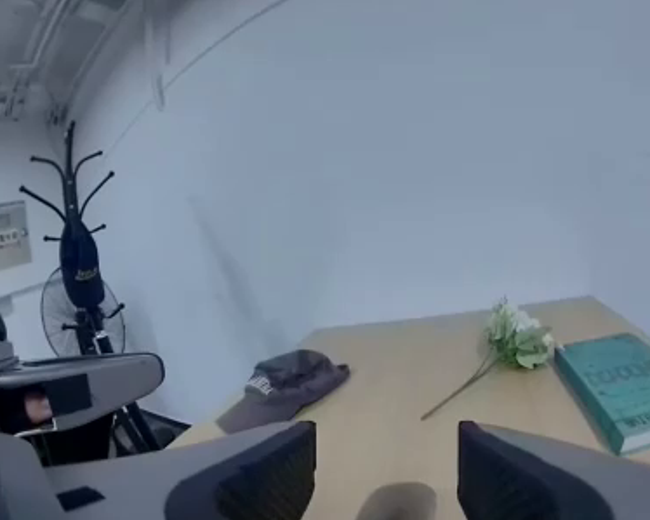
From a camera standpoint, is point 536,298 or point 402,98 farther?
point 402,98

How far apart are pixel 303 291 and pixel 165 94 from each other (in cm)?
152.5

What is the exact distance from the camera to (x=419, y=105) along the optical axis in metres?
0.821

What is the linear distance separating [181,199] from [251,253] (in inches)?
24.22

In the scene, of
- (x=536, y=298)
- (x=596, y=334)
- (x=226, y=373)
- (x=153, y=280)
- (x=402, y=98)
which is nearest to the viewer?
(x=596, y=334)

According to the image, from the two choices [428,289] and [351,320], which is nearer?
[428,289]

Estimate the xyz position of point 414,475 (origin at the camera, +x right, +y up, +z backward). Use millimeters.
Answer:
(108, -289, -271)

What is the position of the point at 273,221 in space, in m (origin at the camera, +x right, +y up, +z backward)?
(-0.225, 0.167, -1.176)

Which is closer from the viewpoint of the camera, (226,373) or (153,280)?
(226,373)

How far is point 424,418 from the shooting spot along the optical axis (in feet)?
1.241

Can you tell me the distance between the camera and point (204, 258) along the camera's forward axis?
1447 millimetres

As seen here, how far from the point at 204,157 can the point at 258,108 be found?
406 mm

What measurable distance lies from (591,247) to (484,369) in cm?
61.7

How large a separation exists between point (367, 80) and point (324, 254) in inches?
27.18

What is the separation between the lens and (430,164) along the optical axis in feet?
2.722

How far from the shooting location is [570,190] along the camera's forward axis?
611 mm

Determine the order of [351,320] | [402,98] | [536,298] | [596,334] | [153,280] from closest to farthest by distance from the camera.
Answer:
[596,334], [536,298], [402,98], [351,320], [153,280]

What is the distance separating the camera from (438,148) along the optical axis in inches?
31.85

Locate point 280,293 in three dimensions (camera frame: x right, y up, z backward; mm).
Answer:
(-204, -148, -1212)

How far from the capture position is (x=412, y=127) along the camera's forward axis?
0.843m

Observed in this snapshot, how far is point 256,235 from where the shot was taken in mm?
1235

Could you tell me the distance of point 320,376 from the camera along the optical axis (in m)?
0.570

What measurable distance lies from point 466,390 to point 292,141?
42.27 inches
